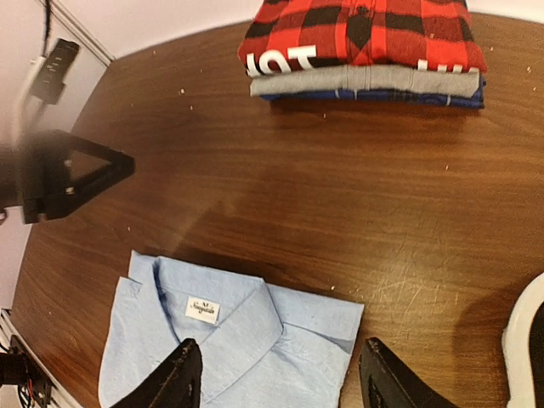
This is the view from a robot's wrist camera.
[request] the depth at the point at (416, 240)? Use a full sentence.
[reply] The z-distance from the camera to the point at (416, 240) is 23.8 cm.
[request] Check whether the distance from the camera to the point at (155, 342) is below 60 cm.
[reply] Yes.
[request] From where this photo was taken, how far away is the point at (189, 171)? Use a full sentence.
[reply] The distance from the camera to the point at (189, 171) is 36.0 cm.
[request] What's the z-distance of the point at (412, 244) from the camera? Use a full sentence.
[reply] Looking through the camera, the point at (412, 244) is about 23.8 cm away.
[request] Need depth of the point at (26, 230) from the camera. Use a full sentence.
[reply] From the viewpoint of this photo, the point at (26, 230) is 47.8 cm away.
